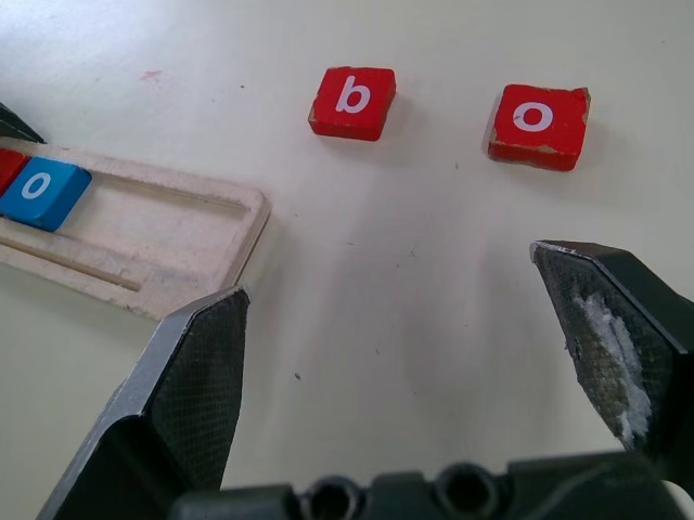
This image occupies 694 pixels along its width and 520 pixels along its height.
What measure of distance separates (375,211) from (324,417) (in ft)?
0.234

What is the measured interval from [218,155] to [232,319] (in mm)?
103

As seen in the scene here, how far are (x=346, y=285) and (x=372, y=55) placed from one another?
104 mm

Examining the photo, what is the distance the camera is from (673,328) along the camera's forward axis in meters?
0.061

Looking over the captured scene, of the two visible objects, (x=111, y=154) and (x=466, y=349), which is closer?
(x=466, y=349)

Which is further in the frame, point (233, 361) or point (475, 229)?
point (475, 229)

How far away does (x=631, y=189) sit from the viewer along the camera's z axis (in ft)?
0.443

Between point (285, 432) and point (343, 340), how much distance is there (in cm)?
3.3

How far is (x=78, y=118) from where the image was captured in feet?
0.680

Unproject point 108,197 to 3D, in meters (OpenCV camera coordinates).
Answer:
(-0.097, -0.026, 0.177)

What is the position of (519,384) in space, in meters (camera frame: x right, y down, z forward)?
(0.050, 0.035, 0.121)

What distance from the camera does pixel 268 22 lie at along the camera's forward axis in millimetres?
206

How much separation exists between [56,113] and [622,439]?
0.259 meters

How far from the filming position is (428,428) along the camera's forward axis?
121 mm

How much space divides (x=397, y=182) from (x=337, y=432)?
87 mm

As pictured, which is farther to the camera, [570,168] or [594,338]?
[570,168]

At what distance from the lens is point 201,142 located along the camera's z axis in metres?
0.180

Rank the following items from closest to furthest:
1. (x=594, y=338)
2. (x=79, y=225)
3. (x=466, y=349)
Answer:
(x=594, y=338) → (x=466, y=349) → (x=79, y=225)

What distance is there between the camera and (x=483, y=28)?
17.7 centimetres

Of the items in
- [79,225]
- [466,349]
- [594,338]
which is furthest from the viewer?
[79,225]

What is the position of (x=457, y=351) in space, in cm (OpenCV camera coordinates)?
(3.4, 2.8, 12.8)

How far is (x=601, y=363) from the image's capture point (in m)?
0.077

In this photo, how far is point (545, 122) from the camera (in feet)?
0.474
